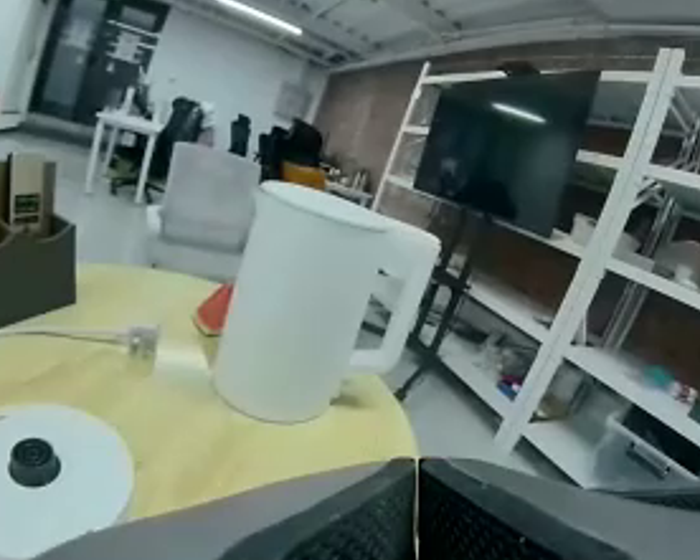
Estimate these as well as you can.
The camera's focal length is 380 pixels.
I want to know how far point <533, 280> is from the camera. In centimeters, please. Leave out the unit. 233.1
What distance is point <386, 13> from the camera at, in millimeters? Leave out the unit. 4006
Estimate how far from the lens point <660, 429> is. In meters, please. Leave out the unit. 1.147
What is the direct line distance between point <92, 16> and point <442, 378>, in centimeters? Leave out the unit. 690.1
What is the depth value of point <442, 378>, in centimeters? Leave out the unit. 218.4
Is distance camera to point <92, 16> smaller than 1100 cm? yes
